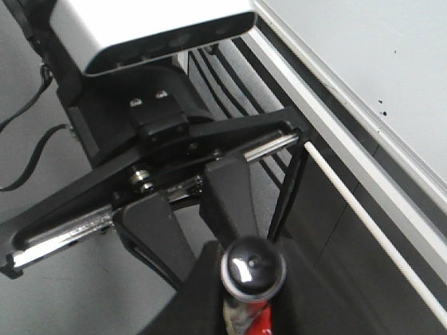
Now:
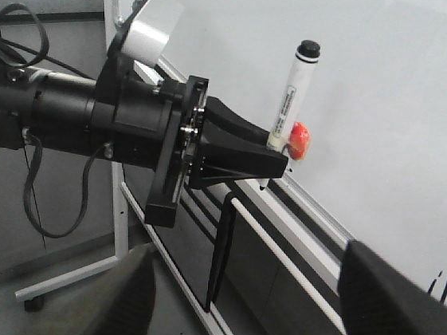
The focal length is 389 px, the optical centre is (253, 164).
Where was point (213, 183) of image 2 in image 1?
moved
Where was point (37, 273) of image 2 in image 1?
hidden
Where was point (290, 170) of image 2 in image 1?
[384, 113]
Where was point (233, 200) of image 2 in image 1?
[307, 144]
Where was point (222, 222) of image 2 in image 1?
[292, 167]
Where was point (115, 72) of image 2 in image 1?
moved
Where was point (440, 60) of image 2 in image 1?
out of view
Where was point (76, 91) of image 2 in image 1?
moved
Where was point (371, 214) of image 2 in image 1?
out of view
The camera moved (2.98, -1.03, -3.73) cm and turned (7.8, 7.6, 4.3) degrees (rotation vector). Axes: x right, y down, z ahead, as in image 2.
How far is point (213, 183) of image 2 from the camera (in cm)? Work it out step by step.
Same point in image 1: it moved, so can't triangulate
Depth ≈ 29.4 cm
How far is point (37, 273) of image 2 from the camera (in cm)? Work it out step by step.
Same point in image 1: hidden, so can't triangulate
Depth ≈ 113.7 cm
